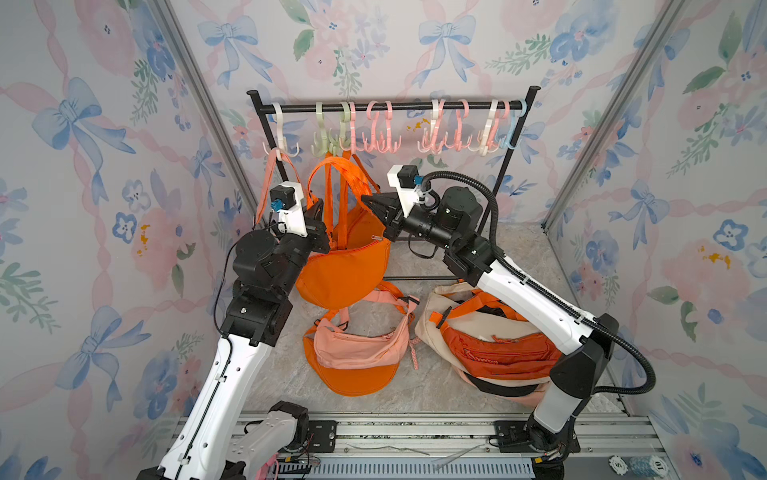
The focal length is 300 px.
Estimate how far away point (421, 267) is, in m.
1.104
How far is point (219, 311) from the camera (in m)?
0.971
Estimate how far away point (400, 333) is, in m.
0.824
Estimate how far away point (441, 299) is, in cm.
92.2
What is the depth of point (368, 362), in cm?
78.0
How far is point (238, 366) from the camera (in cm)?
41.7
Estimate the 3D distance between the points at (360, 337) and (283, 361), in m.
0.237
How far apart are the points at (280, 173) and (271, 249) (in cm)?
45.6
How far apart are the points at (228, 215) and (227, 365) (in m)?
0.749
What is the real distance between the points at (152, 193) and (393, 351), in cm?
69.0
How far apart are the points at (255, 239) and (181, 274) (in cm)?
49.4
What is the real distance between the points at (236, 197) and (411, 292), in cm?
72.1
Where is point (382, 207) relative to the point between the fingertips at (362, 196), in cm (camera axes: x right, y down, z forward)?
4.1, 2.0, 1.1
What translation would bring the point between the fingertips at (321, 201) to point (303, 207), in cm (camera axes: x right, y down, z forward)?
-2.6, 2.0, -3.6
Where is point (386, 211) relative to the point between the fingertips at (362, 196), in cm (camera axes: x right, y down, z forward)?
4.9, 3.6, -3.1
